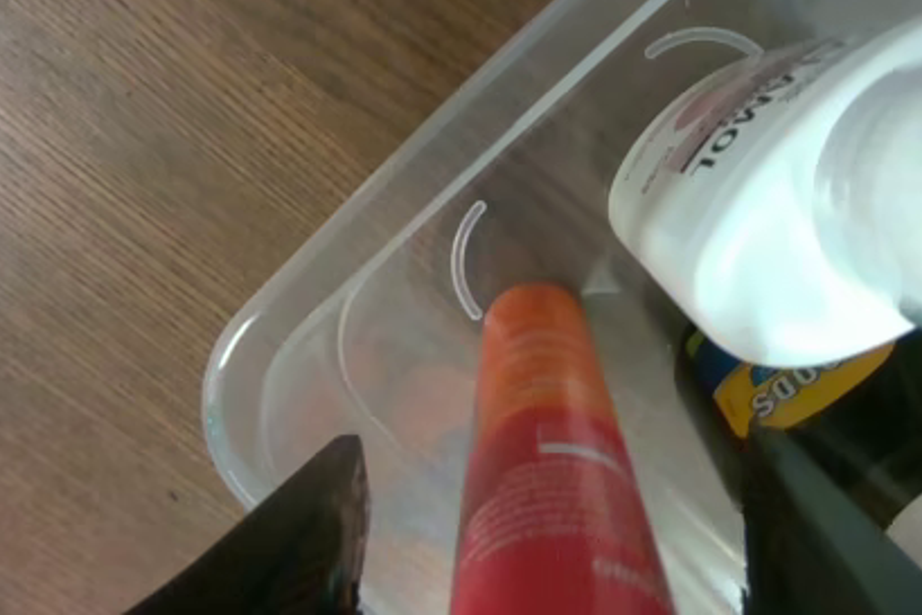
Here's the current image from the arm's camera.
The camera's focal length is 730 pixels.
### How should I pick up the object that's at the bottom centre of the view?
Grip it gently by its sides.

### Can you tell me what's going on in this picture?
A red and orange tapered object sits between two dark gripper fingers over a clear plastic bin on a wooden surface, with a white bottle and other items nearby.

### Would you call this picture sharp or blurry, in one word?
Blurry

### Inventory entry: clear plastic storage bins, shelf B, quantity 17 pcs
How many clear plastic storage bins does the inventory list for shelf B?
The inventory lists 17 pcs.

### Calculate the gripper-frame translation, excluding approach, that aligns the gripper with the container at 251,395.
left 35 mm and up 10 mm

